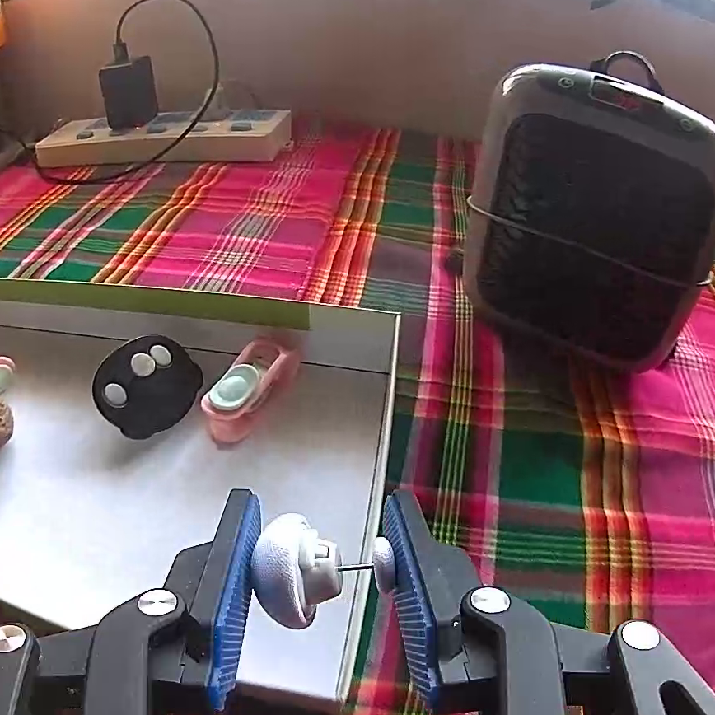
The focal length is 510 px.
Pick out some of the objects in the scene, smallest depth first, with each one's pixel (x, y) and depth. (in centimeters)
1. black round object: [156, 402]; 19.9 cm
2. pink plastic clip: [271, 366]; 20.7 cm
3. white power strip: [244, 135]; 38.8 cm
4. black power adapter: [129, 99]; 40.2 cm

